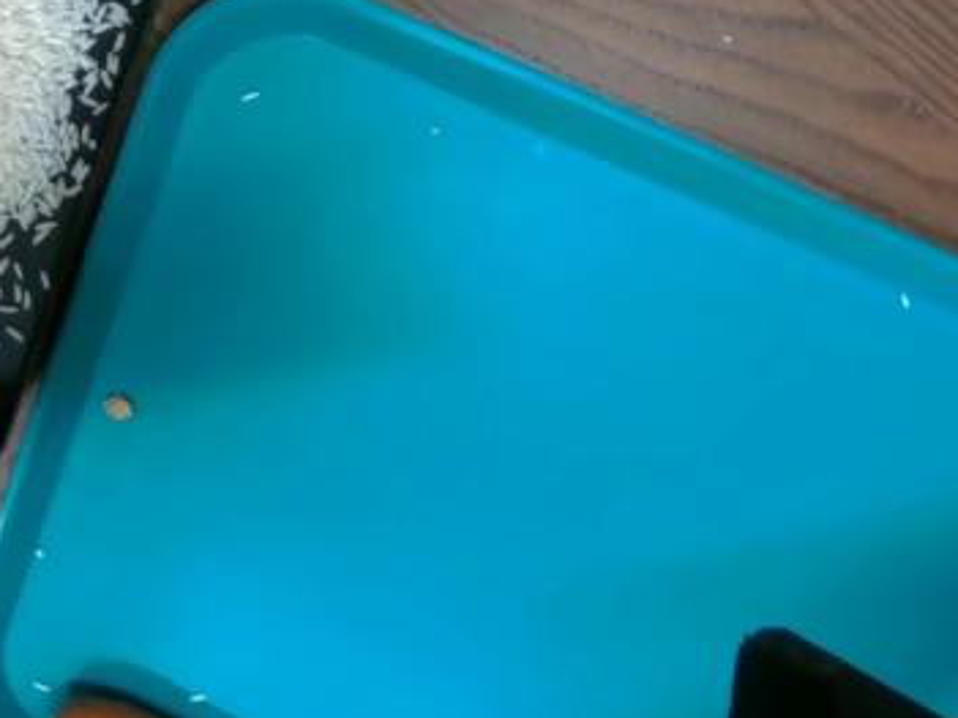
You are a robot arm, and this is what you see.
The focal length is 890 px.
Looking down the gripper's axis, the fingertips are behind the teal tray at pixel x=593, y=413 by 21cm.
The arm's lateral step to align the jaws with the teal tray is 9cm to the right.
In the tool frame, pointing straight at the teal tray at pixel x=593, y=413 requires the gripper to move down.
